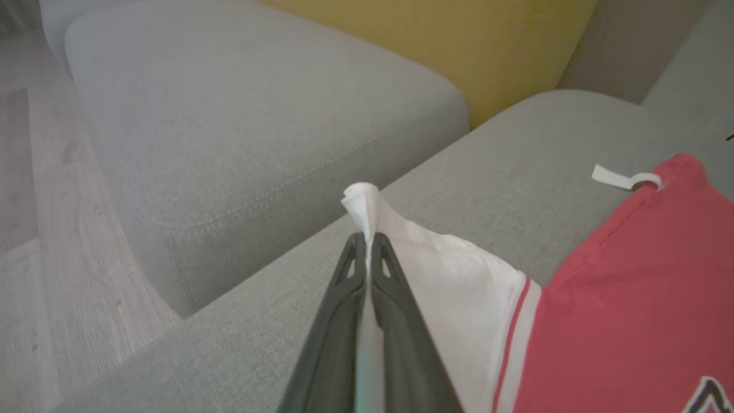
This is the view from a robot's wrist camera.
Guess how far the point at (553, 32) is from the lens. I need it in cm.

46.8

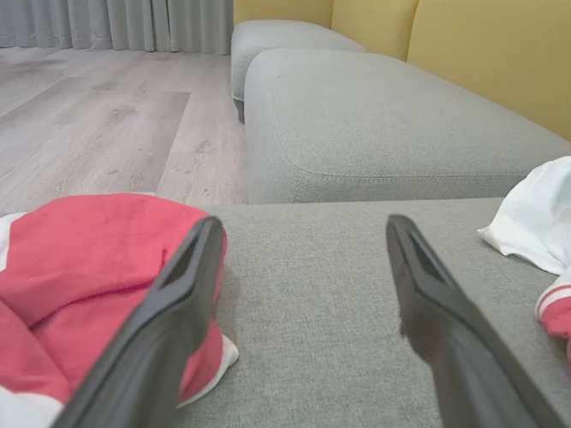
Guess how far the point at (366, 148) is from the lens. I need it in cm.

59.6

